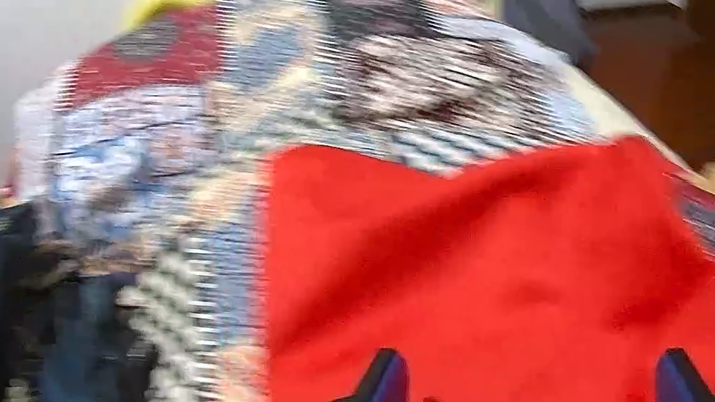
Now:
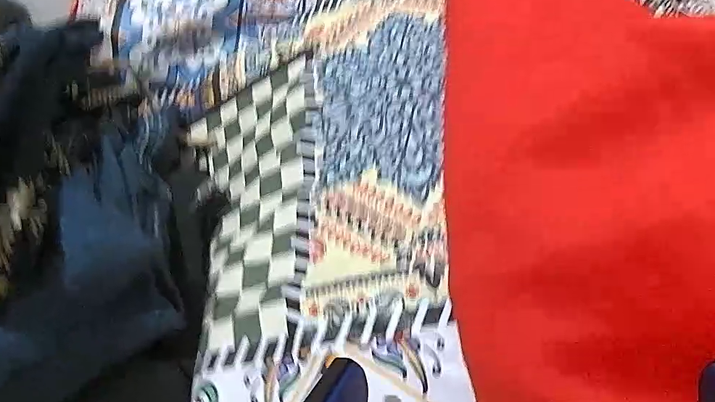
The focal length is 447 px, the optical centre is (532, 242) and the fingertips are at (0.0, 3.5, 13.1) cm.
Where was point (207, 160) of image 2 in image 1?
[135, 316]
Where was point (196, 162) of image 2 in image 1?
[128, 318]
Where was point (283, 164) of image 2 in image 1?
[188, 326]
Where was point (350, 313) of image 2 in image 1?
out of view
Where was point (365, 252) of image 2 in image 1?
[248, 401]
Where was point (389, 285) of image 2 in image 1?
out of view
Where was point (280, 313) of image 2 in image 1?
out of view
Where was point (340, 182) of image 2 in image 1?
[229, 346]
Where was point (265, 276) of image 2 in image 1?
out of view
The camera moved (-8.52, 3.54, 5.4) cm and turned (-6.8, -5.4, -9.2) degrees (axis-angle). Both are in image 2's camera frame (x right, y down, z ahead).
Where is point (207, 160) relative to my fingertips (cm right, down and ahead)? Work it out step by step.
Same point in image 1: (135, 316)
Lens distortion: too large to triangulate
Estimated depth ≈ 23.9 cm
Right of the camera ≈ -22.0 cm
Down from the camera ≈ -5.6 cm
From the fingertips = (right, down, depth) - fingertips = (-22.0, -5.6, 23.9) - (0.0, 3.5, 13.1) = (-22.0, -9.1, 10.8) cm
If I closed now, would that point be between the fingertips? no
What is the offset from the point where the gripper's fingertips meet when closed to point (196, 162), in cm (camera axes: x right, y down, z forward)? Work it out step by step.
Same point in image 1: (128, 318)
Lens distortion: too large to triangulate
Estimated depth ≈ 23.2 cm
Right of the camera ≈ -22.4 cm
Down from the camera ≈ -5.4 cm
From the fingertips = (right, down, depth) - fingertips = (-22.4, -5.4, 23.2) - (0.0, 3.5, 13.1) = (-22.4, -8.9, 10.1) cm
If I closed now, would that point be between the fingertips? no
